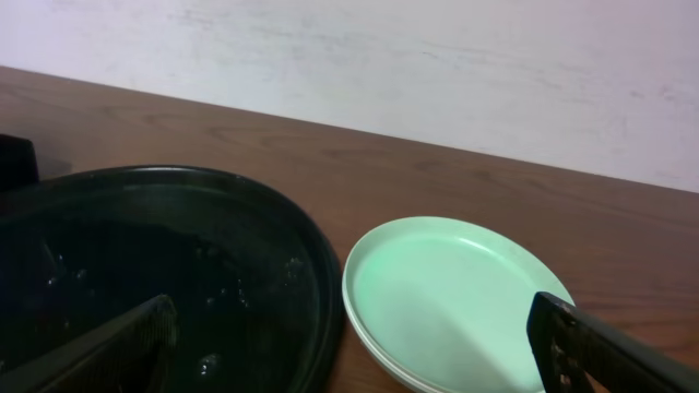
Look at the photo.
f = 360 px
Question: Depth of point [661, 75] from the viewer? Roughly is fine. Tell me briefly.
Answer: 0.47 meters from the camera.

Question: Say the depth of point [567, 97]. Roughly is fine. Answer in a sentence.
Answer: I'd estimate 0.51 meters.

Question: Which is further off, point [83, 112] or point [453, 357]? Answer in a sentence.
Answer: I think point [83, 112].

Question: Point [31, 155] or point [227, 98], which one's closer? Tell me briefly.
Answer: Point [31, 155], by the look of it.

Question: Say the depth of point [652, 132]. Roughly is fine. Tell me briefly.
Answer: Estimated at 0.51 meters.

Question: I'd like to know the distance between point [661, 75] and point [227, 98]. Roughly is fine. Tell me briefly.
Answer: Close to 0.65 meters.

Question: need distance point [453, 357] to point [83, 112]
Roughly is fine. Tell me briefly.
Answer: Straight line: 0.64 meters.

